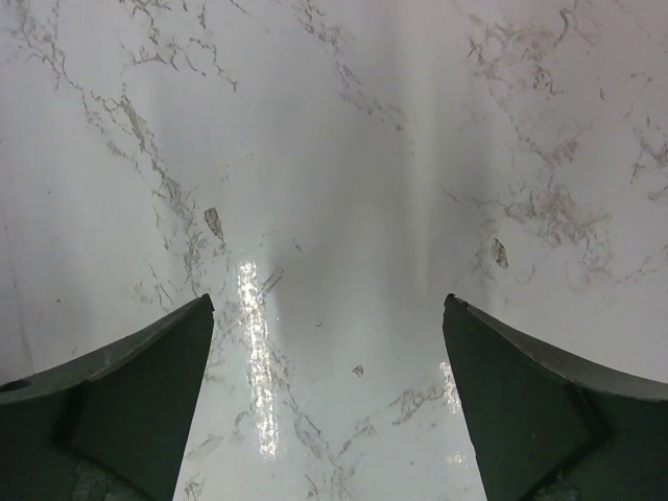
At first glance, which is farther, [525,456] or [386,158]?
[386,158]

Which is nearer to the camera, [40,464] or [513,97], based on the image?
[40,464]

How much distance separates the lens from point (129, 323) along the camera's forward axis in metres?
0.200

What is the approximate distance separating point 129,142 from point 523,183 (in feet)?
0.586

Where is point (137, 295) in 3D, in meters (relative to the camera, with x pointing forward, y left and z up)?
(0.198, 0.095, -0.022)

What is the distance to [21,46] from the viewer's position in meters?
0.195

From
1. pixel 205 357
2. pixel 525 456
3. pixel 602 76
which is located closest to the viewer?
pixel 525 456

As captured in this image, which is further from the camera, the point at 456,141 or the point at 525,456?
the point at 456,141

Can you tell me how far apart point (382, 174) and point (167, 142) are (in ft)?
0.331

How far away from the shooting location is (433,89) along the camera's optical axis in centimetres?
17.1

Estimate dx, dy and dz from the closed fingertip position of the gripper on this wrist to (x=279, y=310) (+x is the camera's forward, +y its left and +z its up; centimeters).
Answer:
(4.0, 2.3, -0.7)

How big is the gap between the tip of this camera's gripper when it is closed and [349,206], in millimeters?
52

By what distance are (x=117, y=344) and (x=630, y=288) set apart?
18.9 cm

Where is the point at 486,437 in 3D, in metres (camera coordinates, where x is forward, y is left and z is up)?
(0.110, -0.042, -0.051)

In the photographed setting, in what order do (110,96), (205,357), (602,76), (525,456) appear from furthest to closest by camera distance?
(110,96) → (602,76) → (205,357) → (525,456)

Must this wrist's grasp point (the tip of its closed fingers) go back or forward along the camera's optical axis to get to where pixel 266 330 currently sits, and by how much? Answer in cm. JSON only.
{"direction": "forward", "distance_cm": 4.2}

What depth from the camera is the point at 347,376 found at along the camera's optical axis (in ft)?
0.614

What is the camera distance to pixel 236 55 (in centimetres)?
18.1

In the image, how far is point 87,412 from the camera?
0.074 m

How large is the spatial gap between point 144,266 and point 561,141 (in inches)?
7.65

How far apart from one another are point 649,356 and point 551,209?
0.074 m

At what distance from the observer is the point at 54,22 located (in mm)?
192

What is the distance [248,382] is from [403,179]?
119 mm

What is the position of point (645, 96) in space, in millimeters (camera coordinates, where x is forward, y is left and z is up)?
(160, -124, 61)

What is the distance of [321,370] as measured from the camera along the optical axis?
0.618 ft

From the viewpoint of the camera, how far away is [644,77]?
0.524ft

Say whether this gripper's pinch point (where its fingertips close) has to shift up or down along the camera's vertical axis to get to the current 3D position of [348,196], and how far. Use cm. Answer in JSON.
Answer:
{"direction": "up", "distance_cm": 4.5}
